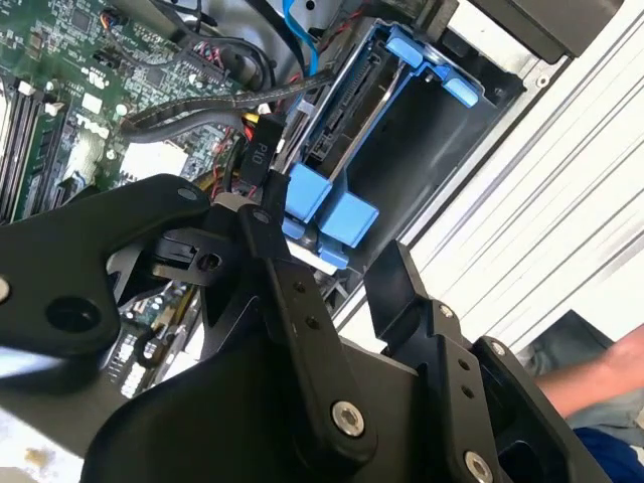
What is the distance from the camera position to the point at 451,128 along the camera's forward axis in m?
0.216

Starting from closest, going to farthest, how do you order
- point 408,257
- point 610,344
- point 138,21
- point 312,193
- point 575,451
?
point 575,451 → point 408,257 → point 312,193 → point 138,21 → point 610,344

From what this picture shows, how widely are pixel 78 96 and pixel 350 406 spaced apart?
342mm

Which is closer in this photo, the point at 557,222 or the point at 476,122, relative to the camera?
the point at 476,122

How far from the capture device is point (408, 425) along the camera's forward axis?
8.1 centimetres

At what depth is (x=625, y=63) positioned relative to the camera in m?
0.312

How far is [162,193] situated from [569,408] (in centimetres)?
72.7

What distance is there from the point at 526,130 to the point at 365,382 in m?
0.330

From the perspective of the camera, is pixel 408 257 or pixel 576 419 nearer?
pixel 408 257

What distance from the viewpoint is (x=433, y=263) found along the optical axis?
41.1 centimetres

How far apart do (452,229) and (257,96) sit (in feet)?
0.865

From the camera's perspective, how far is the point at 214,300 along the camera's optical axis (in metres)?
0.106

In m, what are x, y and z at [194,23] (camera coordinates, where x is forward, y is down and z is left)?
(0.285, -0.156, 0.091)

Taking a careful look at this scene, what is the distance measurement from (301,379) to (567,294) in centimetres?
44.8

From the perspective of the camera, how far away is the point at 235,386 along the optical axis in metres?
0.070

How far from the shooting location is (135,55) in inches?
11.65

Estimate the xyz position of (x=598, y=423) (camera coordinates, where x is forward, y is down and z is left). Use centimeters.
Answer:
(75.7, 35.2, -53.3)

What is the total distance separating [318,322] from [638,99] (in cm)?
38.0

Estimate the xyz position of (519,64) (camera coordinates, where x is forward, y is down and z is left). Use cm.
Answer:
(16.0, -7.1, -8.1)

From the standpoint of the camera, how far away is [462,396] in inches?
3.36

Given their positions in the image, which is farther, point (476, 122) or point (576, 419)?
point (576, 419)

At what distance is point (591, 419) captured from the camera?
2.468ft

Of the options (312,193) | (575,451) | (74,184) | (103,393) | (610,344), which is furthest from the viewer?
(610,344)
